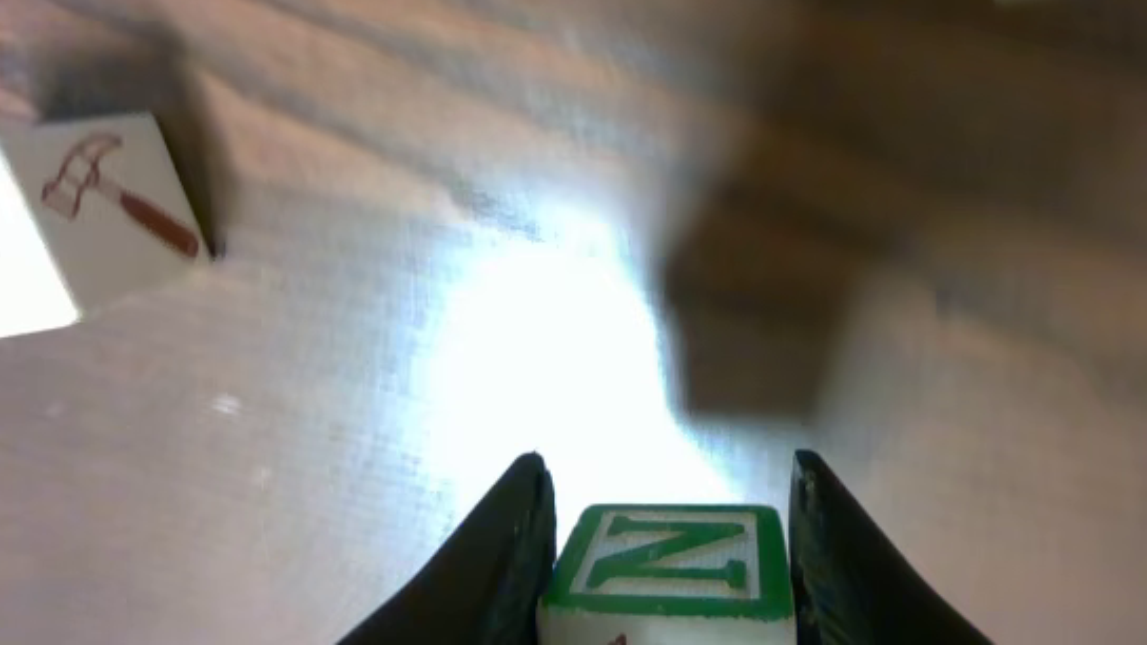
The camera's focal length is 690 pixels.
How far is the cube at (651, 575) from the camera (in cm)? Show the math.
True size: about 2.7 cm
Edges: (555, 575), (787, 575)
Size in the image = 787 - 555 = 232 px
Distance from the camera = focal length * true size / size in the image = 690 * 2.7 / 232 = 8.0 cm
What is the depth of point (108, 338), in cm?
14.1
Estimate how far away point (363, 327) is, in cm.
13.2
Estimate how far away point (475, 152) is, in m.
0.119
